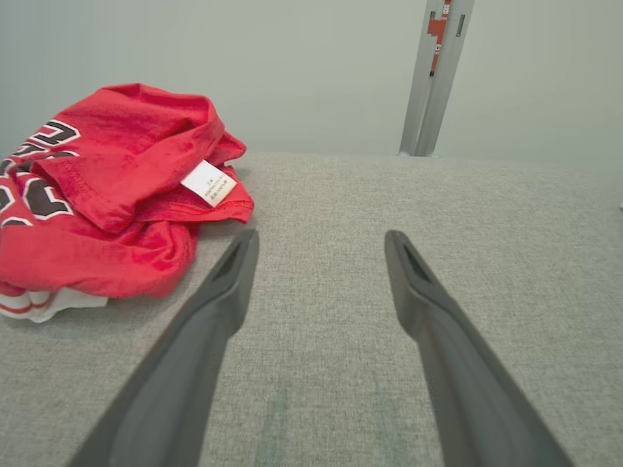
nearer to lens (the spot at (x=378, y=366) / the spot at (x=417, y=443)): spot at (x=417, y=443)
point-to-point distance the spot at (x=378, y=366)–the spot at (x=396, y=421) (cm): 2.6
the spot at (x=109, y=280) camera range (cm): 16.3
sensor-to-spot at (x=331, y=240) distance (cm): 23.5
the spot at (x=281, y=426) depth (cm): 14.2
